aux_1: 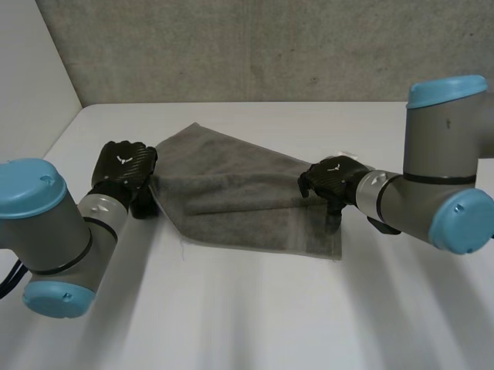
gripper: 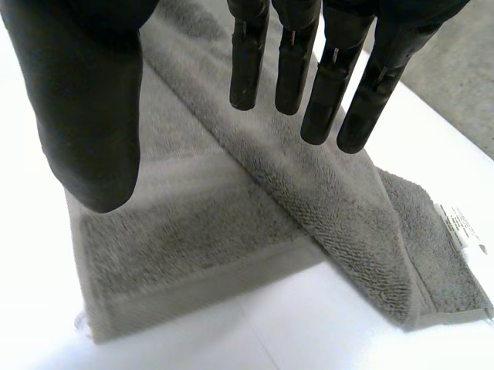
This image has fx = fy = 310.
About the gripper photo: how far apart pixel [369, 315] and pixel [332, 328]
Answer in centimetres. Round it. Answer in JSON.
{"answer_cm": 3}
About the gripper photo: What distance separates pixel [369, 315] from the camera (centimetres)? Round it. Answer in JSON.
{"answer_cm": 21}
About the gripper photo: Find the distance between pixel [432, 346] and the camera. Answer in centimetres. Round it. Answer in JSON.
{"answer_cm": 21}
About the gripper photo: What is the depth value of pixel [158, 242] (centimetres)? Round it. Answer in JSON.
{"answer_cm": 18}
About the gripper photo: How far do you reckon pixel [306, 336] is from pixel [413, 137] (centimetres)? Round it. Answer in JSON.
{"answer_cm": 36}
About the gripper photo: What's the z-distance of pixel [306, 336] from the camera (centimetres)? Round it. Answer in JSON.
{"answer_cm": 18}
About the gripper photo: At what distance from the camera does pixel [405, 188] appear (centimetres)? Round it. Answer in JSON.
{"answer_cm": 30}
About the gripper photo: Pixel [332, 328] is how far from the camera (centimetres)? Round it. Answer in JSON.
{"answer_cm": 19}
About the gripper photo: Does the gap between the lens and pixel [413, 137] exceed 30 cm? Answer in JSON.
{"answer": true}
